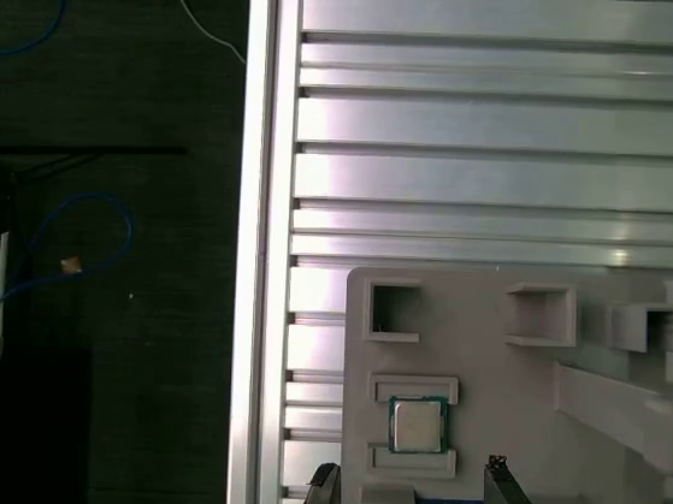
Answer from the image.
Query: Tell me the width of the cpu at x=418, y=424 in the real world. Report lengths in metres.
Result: Roughly 0.037 m
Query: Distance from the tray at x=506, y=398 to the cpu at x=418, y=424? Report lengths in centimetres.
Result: Roughly 6.3 cm
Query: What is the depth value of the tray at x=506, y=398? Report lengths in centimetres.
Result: Roughly 32.0 cm
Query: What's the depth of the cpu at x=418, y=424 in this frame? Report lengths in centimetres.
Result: Roughly 30.5 cm
